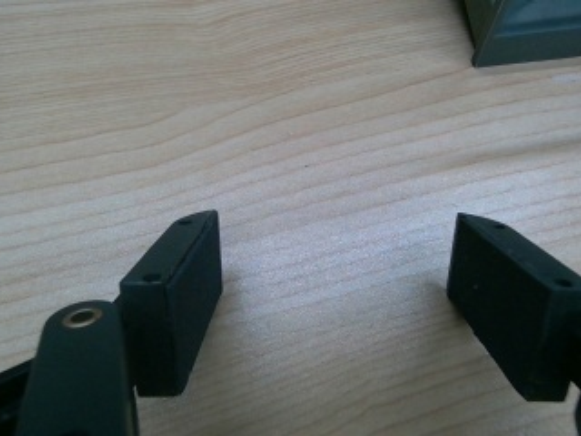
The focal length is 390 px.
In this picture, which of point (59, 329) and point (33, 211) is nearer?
point (59, 329)

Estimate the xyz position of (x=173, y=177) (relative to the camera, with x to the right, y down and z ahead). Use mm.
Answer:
(-37, -13, 126)

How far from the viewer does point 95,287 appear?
109mm

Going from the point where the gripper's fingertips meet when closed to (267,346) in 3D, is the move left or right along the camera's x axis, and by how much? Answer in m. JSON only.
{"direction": "left", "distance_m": 0.018}

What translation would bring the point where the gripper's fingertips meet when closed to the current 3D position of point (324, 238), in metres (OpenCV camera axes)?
(-0.002, 0.000, 0.004)

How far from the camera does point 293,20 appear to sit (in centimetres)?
16.6

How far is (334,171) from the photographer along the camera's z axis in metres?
0.127

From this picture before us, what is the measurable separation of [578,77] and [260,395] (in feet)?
0.533

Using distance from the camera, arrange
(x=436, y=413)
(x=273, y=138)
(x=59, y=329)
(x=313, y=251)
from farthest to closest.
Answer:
1. (x=273, y=138)
2. (x=313, y=251)
3. (x=436, y=413)
4. (x=59, y=329)

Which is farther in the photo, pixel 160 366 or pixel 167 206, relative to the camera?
pixel 167 206

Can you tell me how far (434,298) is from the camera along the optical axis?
10.7cm

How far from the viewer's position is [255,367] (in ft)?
0.323

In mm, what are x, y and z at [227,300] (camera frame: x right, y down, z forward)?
(-17, 22, 107)

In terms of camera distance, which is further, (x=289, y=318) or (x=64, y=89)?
(x=64, y=89)

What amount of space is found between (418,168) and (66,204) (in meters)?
0.112

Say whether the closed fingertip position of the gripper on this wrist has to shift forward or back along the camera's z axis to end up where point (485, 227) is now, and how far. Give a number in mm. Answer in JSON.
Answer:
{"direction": "back", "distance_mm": 30}

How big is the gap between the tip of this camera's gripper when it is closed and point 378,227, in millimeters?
15

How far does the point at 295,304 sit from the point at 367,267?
0.076 feet

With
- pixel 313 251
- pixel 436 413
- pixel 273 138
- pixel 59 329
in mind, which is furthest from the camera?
pixel 273 138

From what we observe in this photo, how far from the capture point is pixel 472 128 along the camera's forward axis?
5.37 inches

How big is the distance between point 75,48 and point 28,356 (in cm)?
11.9

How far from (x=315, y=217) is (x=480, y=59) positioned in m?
0.094

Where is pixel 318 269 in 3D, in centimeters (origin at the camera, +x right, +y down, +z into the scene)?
(0.8, 1.5, 11.1)

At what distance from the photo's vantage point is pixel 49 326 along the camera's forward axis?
60 millimetres

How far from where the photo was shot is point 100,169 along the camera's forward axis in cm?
12.8

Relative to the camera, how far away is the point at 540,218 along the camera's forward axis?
119mm

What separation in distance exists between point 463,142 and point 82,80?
14.1 centimetres
